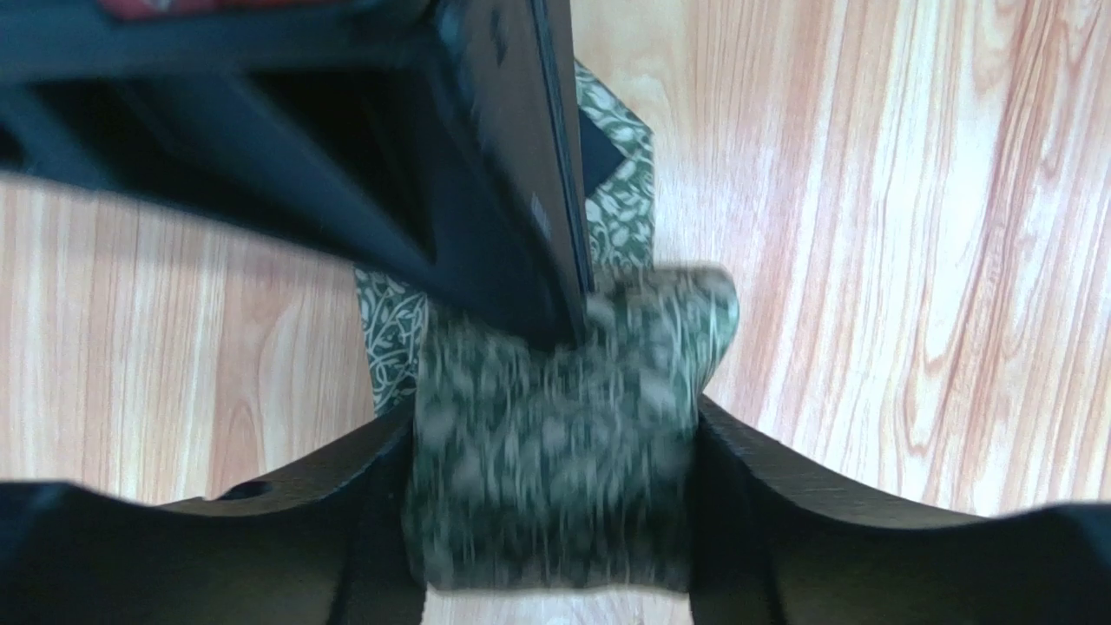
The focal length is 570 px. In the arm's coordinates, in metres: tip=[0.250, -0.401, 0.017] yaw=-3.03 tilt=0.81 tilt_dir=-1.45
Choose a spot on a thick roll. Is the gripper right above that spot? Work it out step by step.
Thick roll: pixel (560, 500)
Where the gripper would land: (560, 389)
Offset right in the picture ~ 0.001 m
Offset up in the picture ~ -0.011 m
Picture right, in the arm's axes = (cos(yaw), sin(yaw)) = (cos(-3.03), sin(-3.03)) = (-0.994, -0.111)
Picture up, in the arm's axes = (-sin(yaw), cos(yaw)) = (0.111, -0.994)
Move = offset right * picture right + offset up * picture up = 0.001 * (-0.994, -0.111) + (-0.011) * (0.111, -0.994) = (-0.002, 0.011) m
Goal = tip + move = (0.250, -0.401) + (-0.002, 0.011) = (0.248, -0.390) m
Distance to move = sqrt((-0.002)**2 + 0.011**2) = 0.011 m
Lined up (within 0.02 m)? 0.011 < 0.02, so yes
